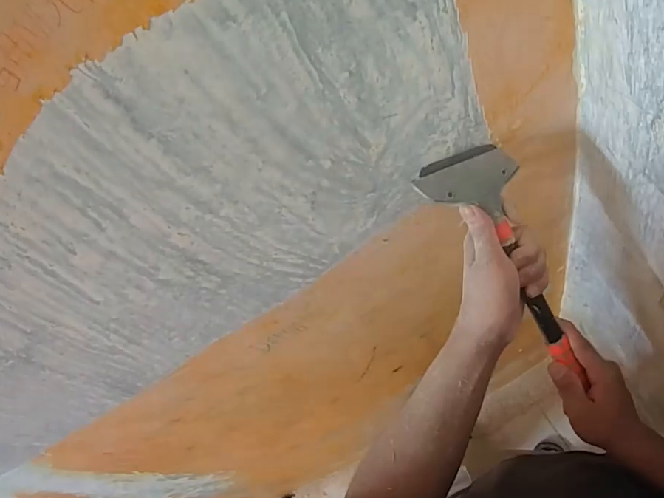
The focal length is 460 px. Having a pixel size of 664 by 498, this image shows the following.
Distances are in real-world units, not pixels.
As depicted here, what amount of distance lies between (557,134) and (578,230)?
0.235 metres

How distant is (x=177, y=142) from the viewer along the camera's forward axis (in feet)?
0.892

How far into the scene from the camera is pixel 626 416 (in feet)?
1.179

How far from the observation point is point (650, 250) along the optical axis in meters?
0.393

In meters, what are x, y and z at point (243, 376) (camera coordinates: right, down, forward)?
(-0.120, 0.165, 0.572)

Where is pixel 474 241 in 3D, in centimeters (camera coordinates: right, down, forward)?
(12.1, -0.6, 37.4)

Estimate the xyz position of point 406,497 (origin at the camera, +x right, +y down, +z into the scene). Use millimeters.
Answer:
(58, 235, 379)

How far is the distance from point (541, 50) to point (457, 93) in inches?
3.19

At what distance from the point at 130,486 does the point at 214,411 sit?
0.418 metres

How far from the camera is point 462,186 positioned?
1.229 ft

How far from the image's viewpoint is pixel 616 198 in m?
0.411

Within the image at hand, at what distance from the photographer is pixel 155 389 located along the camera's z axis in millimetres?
514

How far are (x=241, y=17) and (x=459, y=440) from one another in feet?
1.268

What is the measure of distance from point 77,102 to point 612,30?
0.360 meters

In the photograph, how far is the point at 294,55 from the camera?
0.832 ft

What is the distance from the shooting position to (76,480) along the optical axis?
26.49 inches

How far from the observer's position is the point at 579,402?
0.383 m
